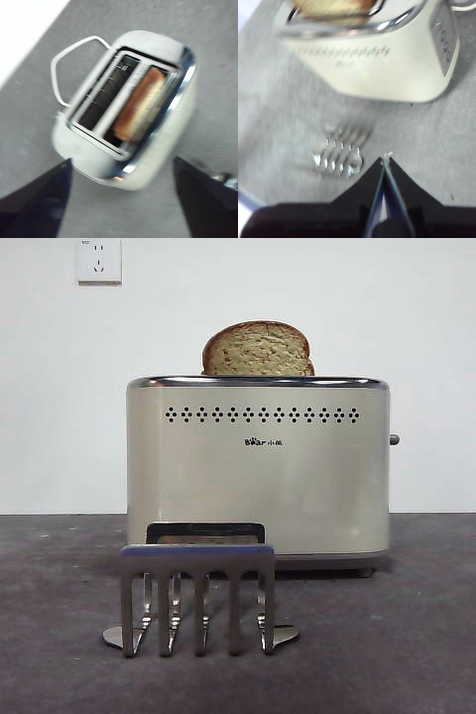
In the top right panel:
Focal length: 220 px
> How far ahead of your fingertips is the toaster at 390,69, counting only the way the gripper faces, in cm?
around 18.7 cm
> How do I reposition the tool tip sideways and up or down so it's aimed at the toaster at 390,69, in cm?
right: 0.3 cm, then up: 2.5 cm
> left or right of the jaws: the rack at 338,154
left
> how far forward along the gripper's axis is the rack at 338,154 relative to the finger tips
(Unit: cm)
around 24.6 cm
